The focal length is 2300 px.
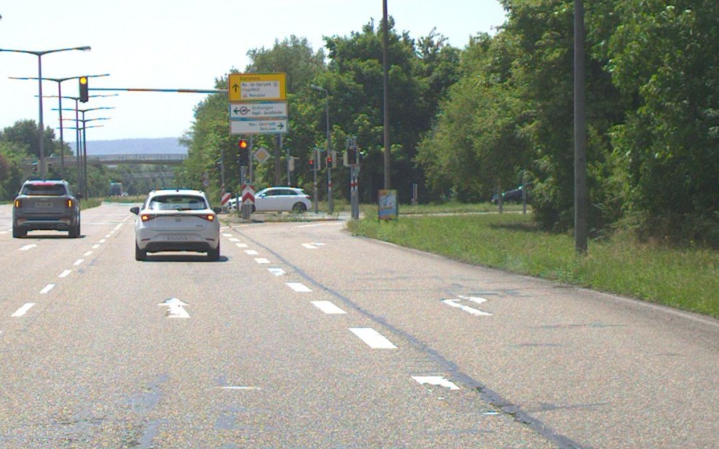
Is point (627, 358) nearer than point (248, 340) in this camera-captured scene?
Yes

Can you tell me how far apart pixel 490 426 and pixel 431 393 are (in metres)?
2.11

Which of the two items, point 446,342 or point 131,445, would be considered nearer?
point 131,445

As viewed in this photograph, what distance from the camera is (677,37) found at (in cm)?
4738

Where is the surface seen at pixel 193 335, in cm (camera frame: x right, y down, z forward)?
(-159, 106, 2199)

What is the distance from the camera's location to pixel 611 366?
61.0 feet

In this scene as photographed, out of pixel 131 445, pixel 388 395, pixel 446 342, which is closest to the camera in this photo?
pixel 131 445

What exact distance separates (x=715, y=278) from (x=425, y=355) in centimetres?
945

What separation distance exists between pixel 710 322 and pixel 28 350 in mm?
7660

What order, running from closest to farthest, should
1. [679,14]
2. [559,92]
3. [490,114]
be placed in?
[679,14]
[559,92]
[490,114]

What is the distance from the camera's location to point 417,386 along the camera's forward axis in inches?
659

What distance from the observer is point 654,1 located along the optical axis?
4906 centimetres

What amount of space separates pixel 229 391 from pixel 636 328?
7.65m

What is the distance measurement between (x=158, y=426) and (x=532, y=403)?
111 inches

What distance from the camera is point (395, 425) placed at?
14.1 meters

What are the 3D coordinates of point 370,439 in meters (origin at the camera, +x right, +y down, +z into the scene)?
(0.07, 1.25, 13.35)

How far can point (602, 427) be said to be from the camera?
45.9 feet

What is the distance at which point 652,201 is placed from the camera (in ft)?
171

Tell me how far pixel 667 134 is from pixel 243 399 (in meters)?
37.1

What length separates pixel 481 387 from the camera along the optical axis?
16642 millimetres

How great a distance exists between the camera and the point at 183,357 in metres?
19.2

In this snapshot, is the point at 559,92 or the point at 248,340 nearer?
the point at 248,340

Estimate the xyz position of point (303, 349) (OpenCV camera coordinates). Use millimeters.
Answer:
(-488, 1100, 20242)
